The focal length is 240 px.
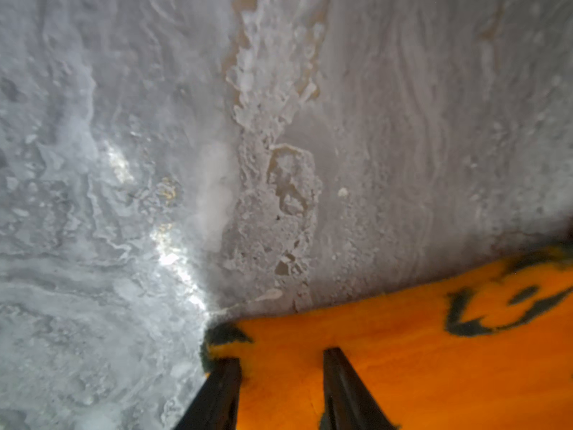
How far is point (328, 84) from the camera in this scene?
7.0cm

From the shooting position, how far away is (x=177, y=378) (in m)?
0.102

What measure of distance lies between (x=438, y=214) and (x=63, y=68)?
0.403 ft

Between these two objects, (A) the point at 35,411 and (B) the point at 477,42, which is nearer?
(B) the point at 477,42

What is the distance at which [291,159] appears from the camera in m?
0.077

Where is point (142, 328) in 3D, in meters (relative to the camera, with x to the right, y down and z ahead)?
(-0.056, 0.041, 0.092)

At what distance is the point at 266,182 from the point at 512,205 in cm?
9.2

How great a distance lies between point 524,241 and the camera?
97 mm

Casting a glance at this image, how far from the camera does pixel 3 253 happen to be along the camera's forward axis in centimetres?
7.7

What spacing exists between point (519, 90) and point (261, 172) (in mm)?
86

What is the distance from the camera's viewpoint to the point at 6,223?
74 mm

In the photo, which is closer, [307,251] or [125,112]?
[125,112]

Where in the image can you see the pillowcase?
(427, 354)

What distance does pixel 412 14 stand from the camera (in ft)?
0.218

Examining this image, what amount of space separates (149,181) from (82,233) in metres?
0.029

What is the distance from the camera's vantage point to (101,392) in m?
0.101

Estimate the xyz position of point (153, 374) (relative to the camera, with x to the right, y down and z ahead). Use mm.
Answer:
(-56, 63, 101)
